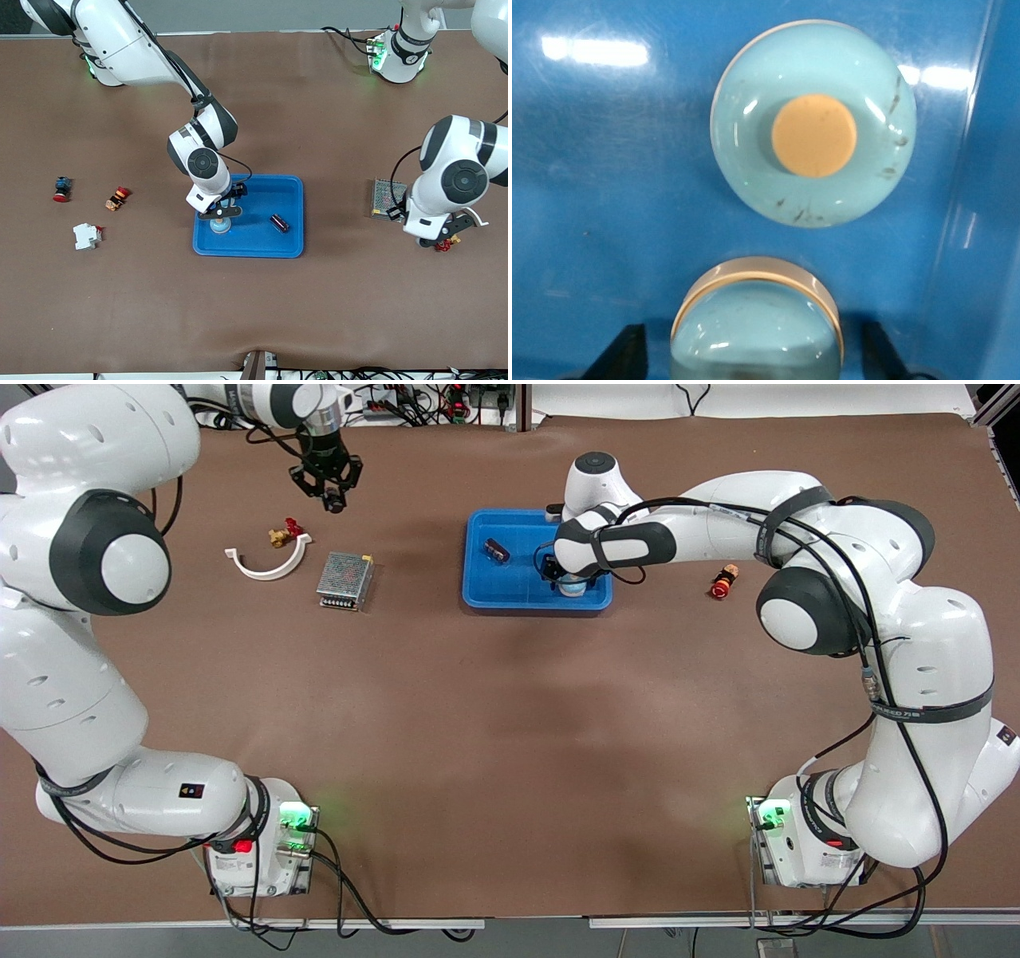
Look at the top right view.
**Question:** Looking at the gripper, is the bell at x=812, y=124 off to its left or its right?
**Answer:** Right

